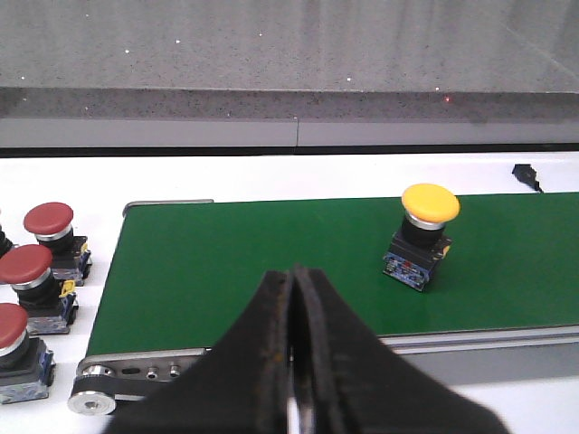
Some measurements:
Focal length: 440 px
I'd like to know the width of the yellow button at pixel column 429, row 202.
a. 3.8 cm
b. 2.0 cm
a
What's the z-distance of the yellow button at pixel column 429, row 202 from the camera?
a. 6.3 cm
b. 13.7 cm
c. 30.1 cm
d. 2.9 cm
c
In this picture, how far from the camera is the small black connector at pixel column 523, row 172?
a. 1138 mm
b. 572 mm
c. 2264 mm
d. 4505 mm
b
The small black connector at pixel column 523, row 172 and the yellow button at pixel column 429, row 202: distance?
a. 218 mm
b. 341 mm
b
